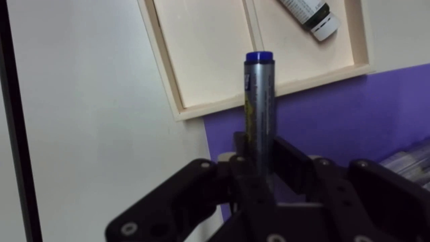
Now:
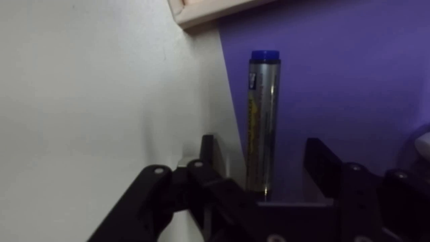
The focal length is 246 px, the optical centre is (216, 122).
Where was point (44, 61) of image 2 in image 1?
[95, 134]
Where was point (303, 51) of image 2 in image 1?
hidden
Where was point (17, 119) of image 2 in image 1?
[74, 168]
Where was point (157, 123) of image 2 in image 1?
[162, 174]
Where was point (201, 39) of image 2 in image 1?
[192, 124]
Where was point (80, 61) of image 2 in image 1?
[117, 134]
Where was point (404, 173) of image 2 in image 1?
on the gripper
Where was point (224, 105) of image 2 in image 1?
hidden
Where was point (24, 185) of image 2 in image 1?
[73, 210]
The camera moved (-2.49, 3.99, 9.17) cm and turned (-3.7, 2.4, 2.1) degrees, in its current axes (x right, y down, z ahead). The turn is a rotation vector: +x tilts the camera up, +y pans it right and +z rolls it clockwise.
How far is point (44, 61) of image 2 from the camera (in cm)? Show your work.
Same point in image 1: (95, 134)
Lens distortion: small
With the camera's turn undone = (95, 134) rotated by (3.7, -2.4, -2.1) degrees = (82, 123)
Shift in y = 123 - 61 = 62 px
Pixels from centre = 123 - 122 = 1 px
Depth = (focal length * move down - pixels from centre * move ahead) / shift = (246 * 3.99 - 1 * 9.17) / 62 = (981.54 - 9.17) / 62 = 972.37 / 62 = 15.7 cm
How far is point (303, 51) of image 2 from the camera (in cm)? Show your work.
Same point in image 1: hidden, so can't triangulate
Depth: about 15.9 cm
